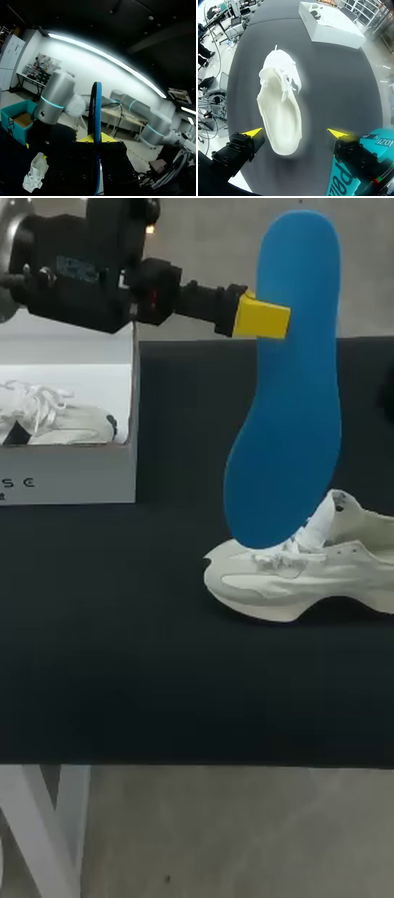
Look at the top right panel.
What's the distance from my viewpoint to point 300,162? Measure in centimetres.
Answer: around 22.4 centimetres
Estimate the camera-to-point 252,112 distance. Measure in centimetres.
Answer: around 24.5 centimetres
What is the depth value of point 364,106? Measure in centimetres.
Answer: around 27.4 centimetres
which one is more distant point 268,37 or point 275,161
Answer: point 268,37
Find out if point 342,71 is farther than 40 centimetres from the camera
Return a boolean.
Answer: false
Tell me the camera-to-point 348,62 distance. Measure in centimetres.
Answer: around 30.8 centimetres
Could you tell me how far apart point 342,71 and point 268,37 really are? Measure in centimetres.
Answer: around 35.7 centimetres
